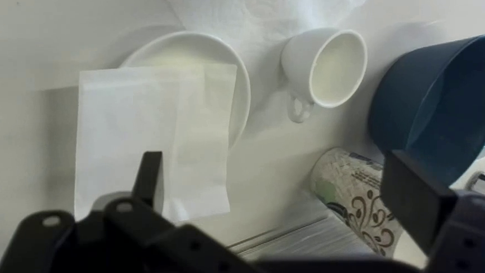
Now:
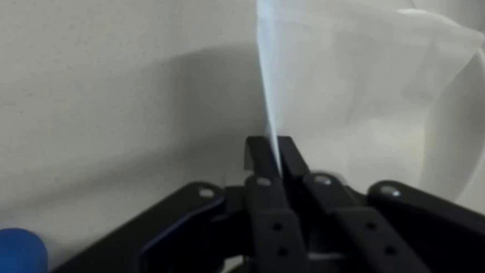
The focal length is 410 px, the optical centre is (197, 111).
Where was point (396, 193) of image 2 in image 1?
on the gripper
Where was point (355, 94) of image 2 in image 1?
[178, 134]
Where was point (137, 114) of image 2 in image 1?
[34, 133]
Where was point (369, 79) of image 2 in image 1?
[187, 126]
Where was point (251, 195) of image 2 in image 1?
on the gripper
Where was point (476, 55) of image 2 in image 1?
[257, 117]
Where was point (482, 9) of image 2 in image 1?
[264, 90]
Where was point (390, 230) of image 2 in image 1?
on the gripper
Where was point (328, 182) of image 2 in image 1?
on the gripper
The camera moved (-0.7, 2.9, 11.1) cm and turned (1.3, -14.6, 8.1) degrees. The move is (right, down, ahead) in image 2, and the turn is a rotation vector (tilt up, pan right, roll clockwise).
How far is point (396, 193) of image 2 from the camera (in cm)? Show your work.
Same point in image 1: it moves with the camera, so can't triangulate
Depth: about 11.8 cm
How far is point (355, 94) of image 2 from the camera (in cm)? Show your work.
Same point in image 1: (178, 134)
Lens distortion: small
Without the rotation = (178, 134) rotated by (-1.3, 14.6, -8.1) degrees = (288, 139)
Parallax in x = 288 - 355 = -67 px
Pixels from centre = 288 - 197 = 91 px
Depth = (focal length * move right - pixels from centre * move ahead) / parallax = (410 * (-0.7) - 91 * 11.1) / (-67) = (-287 - 1010.1) / (-67) = -1297.1 / (-67) = 19.4 cm
